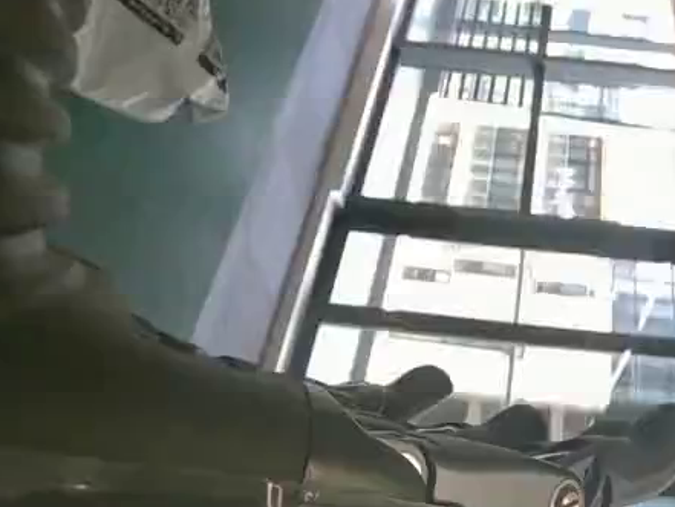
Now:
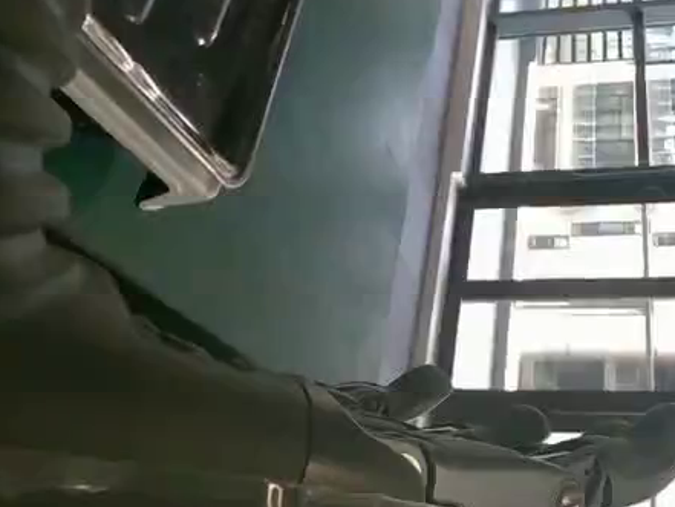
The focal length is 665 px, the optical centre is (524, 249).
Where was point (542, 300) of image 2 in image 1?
[409, 333]
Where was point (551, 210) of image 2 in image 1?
[432, 243]
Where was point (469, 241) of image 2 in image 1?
[337, 262]
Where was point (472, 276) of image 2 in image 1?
[336, 299]
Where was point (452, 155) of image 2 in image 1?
[334, 173]
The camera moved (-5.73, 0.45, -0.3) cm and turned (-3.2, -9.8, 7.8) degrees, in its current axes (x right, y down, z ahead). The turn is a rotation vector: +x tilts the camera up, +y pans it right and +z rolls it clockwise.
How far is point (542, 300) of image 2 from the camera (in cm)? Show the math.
In image 1: (409, 333)
Lens distortion: small
With the camera's turn undone = (409, 333) rotated by (3.2, 9.8, -7.8) degrees = (534, 302)
Parallax in x = 534 − 542 = -8 px, too small to triangulate
Estimated depth ≈ 335.1 cm
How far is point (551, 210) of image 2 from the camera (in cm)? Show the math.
In image 1: (432, 243)
Lens distortion: small
With the camera's turn undone = (432, 243) rotated by (3.2, 9.8, -7.8) degrees = (543, 211)
Parallax in x = 543 − 551 = -8 px, too small to triangulate
Estimated depth ≈ 354.8 cm
